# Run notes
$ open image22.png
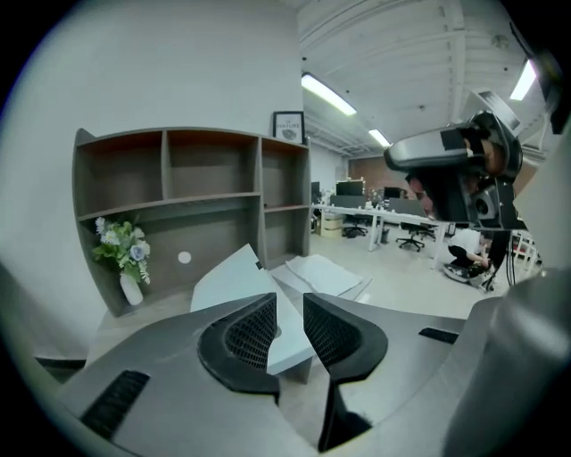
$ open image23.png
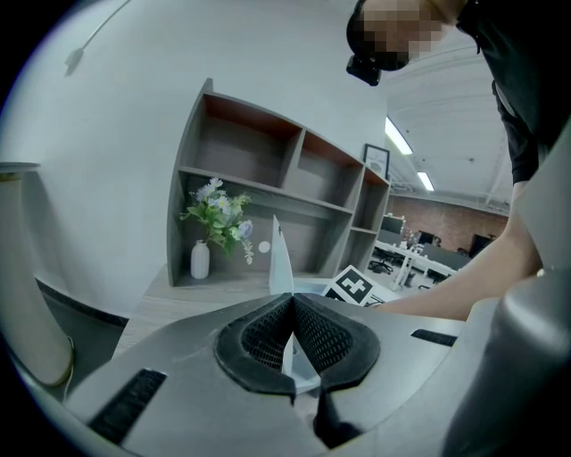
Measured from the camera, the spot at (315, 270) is 0.68 m away.
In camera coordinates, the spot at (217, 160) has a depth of 0.39 m.
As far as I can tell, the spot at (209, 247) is 0.44 m from the camera.
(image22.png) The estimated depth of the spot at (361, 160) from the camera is 4.72 m.
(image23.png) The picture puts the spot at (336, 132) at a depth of 0.55 m.
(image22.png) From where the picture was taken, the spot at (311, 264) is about 0.62 m away.
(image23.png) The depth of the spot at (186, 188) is 0.35 m.
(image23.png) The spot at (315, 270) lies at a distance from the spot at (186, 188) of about 0.66 m.
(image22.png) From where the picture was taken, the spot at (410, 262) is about 1.76 m away.
